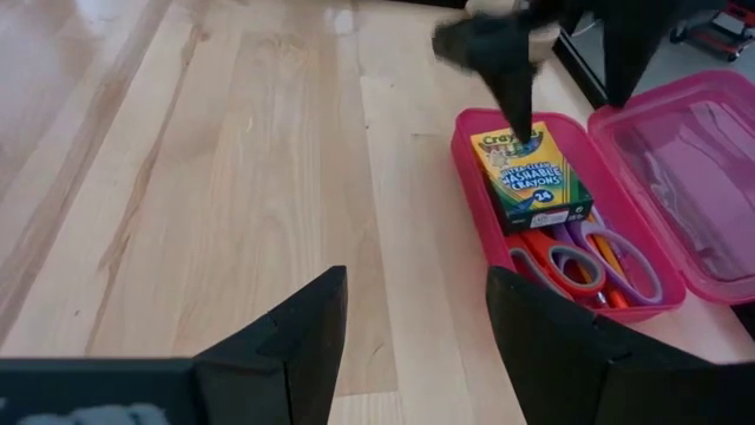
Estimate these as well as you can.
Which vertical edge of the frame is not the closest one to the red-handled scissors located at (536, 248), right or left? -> left
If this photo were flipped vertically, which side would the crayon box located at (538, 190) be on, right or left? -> right
